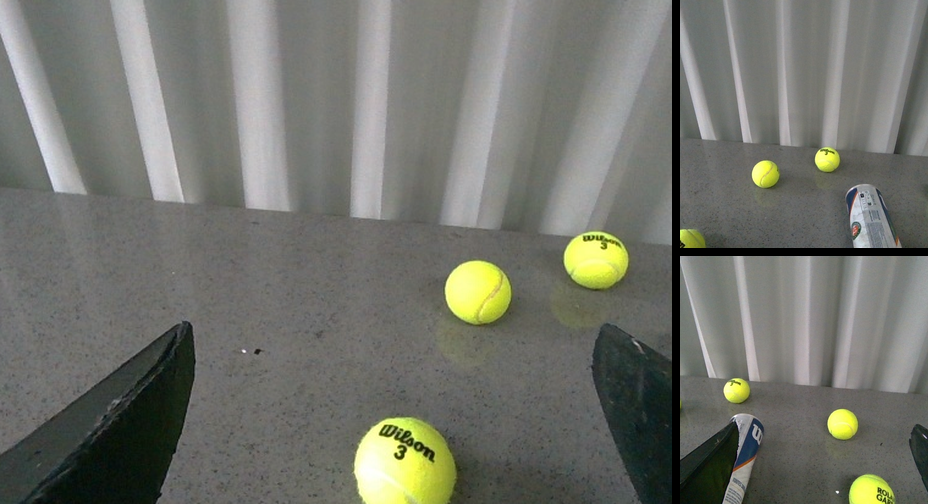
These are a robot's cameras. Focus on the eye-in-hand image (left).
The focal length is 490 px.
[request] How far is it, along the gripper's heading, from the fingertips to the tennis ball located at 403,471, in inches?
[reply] 4.6 in.
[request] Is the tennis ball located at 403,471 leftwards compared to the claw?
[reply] Nope.
